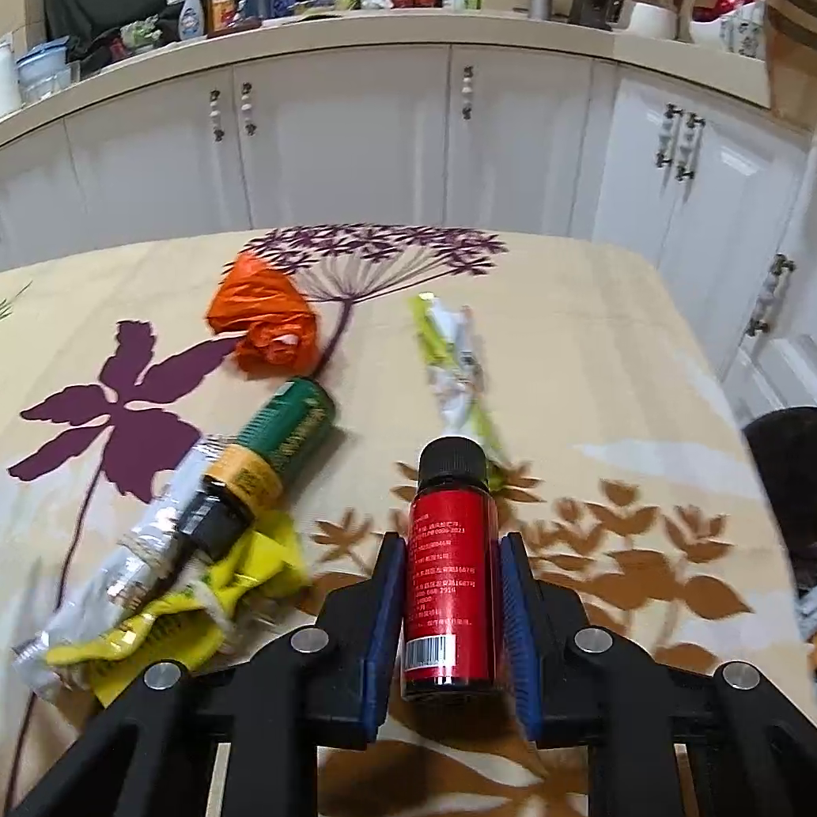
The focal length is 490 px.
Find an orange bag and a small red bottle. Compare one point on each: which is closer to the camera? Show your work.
Orange bag: pixel (256, 301), depth ≈ 18.1 cm
Small red bottle: pixel (450, 655), depth ≈ 9.2 cm
Comparison: 9.2 < 18.1
Answer: small red bottle
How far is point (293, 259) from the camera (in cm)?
26.8
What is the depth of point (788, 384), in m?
0.490
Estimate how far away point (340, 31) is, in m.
0.661
